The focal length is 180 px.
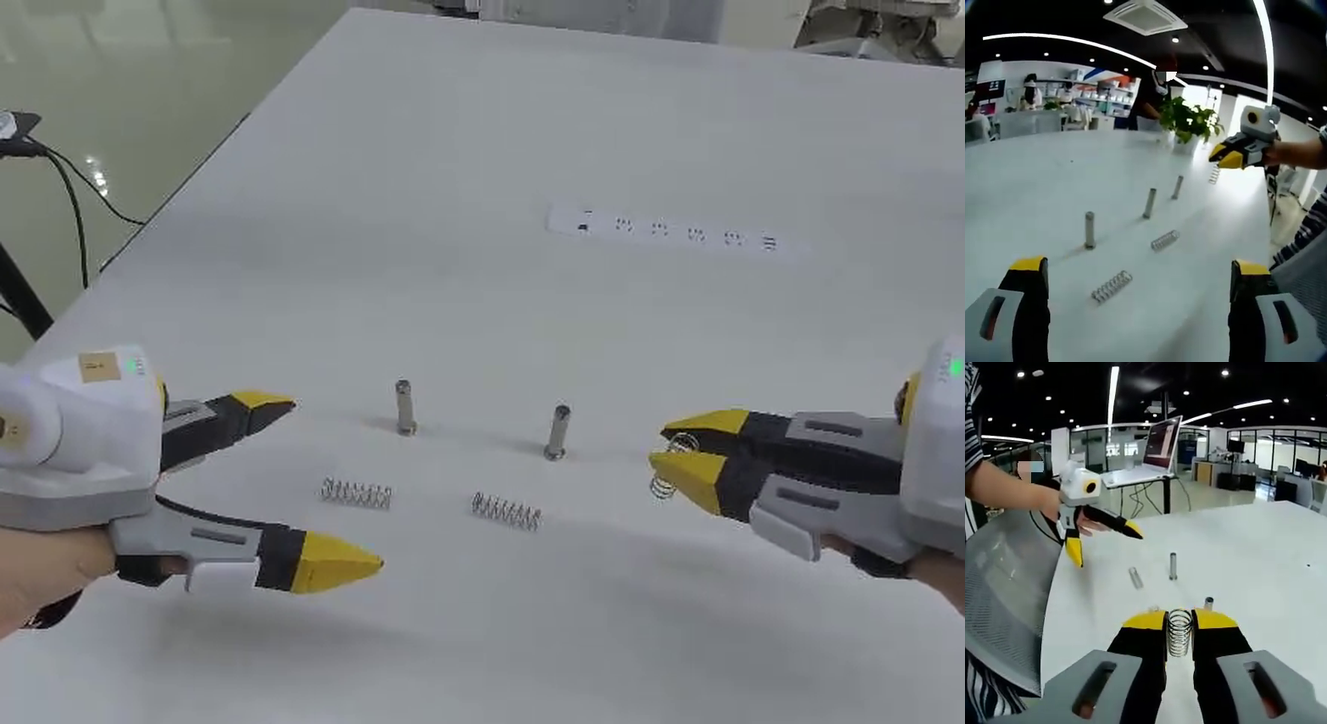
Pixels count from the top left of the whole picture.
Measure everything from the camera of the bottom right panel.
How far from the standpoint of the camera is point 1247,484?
177.07 inches

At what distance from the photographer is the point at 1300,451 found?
3381 millimetres

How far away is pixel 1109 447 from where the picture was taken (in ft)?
16.407

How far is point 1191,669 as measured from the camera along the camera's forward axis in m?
0.180

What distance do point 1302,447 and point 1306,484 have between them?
1.829 m

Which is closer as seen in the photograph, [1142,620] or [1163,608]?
[1142,620]

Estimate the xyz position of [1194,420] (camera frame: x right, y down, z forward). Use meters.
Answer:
(1.452, -4.050, 4.760)

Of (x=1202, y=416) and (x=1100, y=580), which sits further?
(x=1202, y=416)

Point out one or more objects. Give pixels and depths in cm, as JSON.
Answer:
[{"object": "held spring", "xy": [1179, 631], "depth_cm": 11.0}]

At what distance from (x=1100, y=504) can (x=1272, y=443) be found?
6.094 meters

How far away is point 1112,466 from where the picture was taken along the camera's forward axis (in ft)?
17.024

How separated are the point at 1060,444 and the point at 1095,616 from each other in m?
5.834

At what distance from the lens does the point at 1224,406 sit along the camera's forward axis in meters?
3.697

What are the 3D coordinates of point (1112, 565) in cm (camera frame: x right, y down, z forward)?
(-7.7, 5.3, 41.0)

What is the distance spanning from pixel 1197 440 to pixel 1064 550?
6.036m

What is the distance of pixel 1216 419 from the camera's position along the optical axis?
464.0cm

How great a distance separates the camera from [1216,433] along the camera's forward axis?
487.5 centimetres
